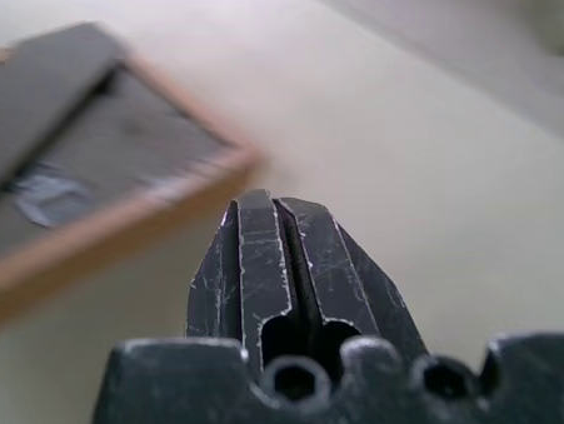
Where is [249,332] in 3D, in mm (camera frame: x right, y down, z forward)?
(-4, 15, 63)

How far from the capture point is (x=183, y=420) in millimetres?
52

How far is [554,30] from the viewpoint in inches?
9.33

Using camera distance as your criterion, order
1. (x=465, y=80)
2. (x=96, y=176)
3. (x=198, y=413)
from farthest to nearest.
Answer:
(x=465, y=80)
(x=96, y=176)
(x=198, y=413)

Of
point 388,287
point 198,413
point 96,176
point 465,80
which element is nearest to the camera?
point 198,413

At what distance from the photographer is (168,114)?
0.192 meters

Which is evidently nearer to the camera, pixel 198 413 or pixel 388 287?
pixel 198 413

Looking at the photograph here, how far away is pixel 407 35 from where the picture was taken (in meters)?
0.248

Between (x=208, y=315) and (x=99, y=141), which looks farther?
(x=99, y=141)

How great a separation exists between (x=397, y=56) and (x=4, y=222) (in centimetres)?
18.8

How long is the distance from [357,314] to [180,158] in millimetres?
122

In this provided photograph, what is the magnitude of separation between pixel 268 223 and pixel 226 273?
12 mm

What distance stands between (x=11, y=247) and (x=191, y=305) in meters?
0.087

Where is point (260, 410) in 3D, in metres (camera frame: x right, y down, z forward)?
(-0.002, 0.022, 0.054)

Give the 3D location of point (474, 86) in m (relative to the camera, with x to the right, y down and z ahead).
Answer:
(0.085, -0.056, 0.225)

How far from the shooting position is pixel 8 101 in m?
0.171

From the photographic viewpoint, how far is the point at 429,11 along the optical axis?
0.256 metres

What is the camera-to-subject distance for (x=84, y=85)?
7.23 inches

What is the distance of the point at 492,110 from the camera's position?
0.217 m

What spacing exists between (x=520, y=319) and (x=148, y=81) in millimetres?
165

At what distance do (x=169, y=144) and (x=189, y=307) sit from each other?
119mm

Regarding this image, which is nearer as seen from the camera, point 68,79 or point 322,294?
point 322,294

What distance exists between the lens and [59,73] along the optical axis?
187mm
